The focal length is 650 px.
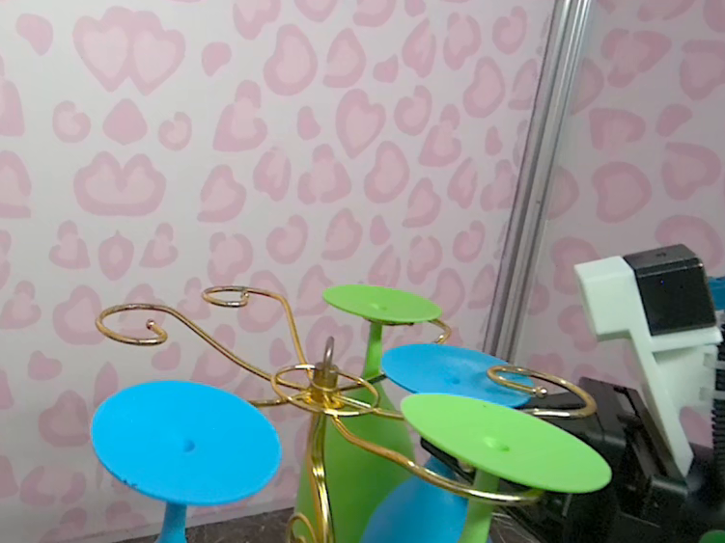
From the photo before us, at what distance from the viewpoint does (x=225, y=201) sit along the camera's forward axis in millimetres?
722

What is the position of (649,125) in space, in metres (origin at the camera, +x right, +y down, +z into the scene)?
(0.325, -0.168, 0.937)

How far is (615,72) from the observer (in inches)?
37.94

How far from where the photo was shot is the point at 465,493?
0.257 meters

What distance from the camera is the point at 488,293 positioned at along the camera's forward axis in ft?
3.423

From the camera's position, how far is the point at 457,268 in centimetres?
99.1

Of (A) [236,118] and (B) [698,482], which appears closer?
(B) [698,482]

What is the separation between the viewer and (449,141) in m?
0.924

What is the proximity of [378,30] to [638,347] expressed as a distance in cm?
56.1

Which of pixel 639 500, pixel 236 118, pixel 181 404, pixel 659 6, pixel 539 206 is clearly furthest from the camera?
pixel 539 206

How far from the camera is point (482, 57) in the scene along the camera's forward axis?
92.4 centimetres

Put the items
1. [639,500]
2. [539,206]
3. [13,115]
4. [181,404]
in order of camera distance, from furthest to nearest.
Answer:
[539,206] > [13,115] > [639,500] > [181,404]

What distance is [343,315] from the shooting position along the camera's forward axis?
2.869 ft

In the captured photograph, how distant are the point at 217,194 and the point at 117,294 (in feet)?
0.508

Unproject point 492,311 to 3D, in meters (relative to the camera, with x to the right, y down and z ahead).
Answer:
(0.170, 0.052, 1.052)

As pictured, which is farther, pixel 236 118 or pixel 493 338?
pixel 493 338

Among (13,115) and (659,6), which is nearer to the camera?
(13,115)

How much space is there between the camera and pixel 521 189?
1.020 metres

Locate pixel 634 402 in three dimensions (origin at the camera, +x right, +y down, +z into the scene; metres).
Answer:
(0.131, 0.063, 0.401)

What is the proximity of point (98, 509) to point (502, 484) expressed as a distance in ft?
1.891

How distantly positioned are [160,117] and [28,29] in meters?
0.158

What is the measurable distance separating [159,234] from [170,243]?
16mm

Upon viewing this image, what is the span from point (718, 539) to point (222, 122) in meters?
0.527
